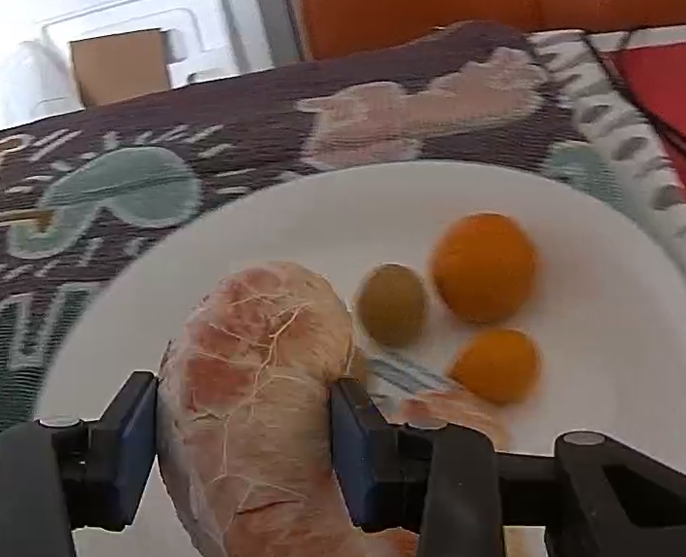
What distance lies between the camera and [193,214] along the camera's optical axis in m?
0.357

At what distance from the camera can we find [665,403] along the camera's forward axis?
0.181m

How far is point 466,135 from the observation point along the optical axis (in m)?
0.360

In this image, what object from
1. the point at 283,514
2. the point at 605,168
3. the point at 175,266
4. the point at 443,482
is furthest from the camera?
the point at 605,168

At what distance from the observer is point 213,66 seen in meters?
1.660

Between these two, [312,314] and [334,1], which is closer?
[312,314]

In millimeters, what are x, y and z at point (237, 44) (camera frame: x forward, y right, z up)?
(1659, -245, 560)

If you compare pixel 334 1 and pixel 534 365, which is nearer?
pixel 534 365

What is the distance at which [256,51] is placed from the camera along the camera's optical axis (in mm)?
1675

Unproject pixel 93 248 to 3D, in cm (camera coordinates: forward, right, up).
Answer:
(35.2, -12.6, 1.4)

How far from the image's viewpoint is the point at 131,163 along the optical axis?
40.3cm

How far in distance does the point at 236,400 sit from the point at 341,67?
0.396 m

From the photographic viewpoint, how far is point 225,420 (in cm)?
11.3

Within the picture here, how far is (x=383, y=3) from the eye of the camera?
0.648 m

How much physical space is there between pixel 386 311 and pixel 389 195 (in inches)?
2.30

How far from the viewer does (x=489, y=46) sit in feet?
1.458

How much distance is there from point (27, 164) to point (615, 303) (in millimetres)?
391

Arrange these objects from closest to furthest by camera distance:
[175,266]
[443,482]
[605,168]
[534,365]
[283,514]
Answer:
[443,482] < [283,514] < [534,365] < [175,266] < [605,168]

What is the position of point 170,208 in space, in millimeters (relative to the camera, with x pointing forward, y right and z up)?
(365, -88, 36)

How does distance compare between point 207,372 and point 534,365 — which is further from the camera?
point 534,365

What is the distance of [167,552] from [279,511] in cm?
9.4

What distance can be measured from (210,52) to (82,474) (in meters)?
1.678

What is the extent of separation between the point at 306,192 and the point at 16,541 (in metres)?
0.234
